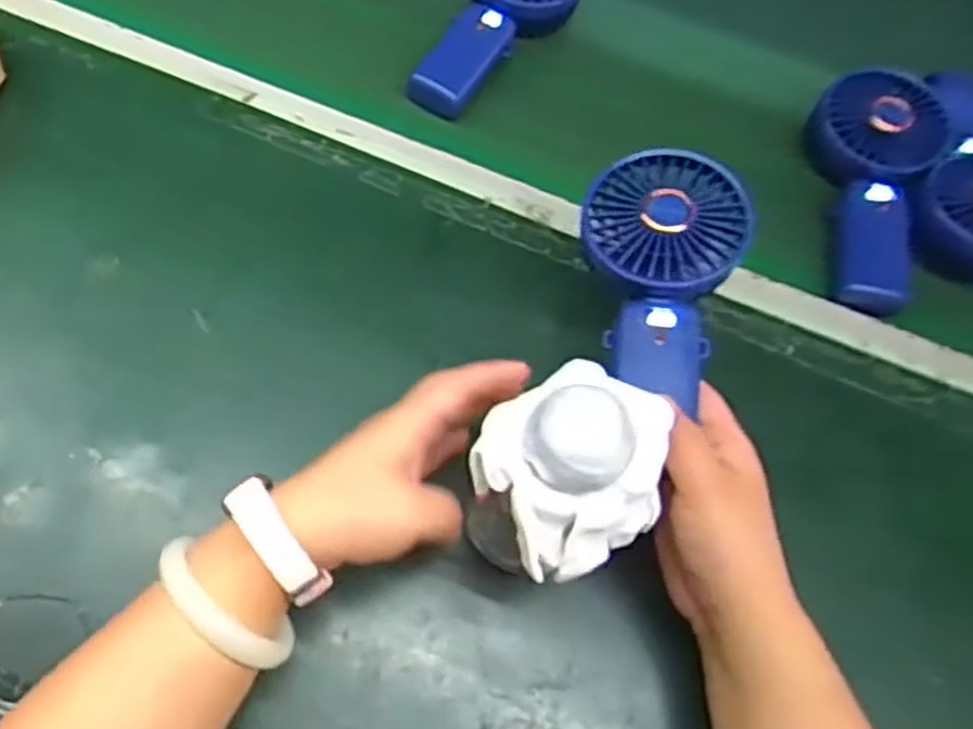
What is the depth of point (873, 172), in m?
0.526
